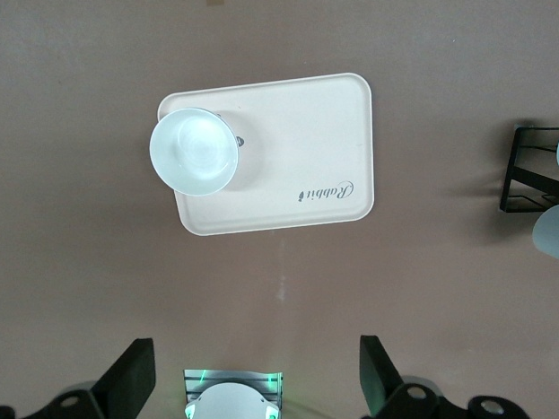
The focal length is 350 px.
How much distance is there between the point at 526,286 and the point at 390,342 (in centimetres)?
25.5

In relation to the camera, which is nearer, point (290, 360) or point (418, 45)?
point (418, 45)

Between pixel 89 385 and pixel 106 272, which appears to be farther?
pixel 89 385

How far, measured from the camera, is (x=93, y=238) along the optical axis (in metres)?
0.58

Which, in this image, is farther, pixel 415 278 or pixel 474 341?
pixel 474 341

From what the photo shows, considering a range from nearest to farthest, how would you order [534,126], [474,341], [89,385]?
1. [534,126]
2. [474,341]
3. [89,385]

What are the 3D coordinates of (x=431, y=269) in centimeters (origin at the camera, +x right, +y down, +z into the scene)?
(25.9, 10.3, 59.1)

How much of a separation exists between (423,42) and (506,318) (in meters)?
0.50

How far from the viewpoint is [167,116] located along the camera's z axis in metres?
0.46

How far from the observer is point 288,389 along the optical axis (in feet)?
2.26

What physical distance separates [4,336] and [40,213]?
0.28 m

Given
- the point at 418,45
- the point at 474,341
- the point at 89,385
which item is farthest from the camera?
the point at 89,385

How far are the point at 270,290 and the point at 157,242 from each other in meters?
0.21

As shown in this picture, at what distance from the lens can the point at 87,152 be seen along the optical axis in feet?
1.74

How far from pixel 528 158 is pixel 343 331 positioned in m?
0.42

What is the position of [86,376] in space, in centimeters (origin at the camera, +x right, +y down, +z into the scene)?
(-38.5, 33.3, 68.6)

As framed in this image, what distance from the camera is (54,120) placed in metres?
0.52

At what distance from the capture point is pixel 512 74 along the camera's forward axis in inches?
19.05

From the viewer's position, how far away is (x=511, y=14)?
1.507 ft

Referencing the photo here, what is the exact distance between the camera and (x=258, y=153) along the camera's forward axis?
52.7cm

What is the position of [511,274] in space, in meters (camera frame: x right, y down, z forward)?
(0.401, 0.111, 0.592)

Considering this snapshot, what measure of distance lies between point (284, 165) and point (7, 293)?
550 millimetres

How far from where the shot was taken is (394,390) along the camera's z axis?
11.1 centimetres
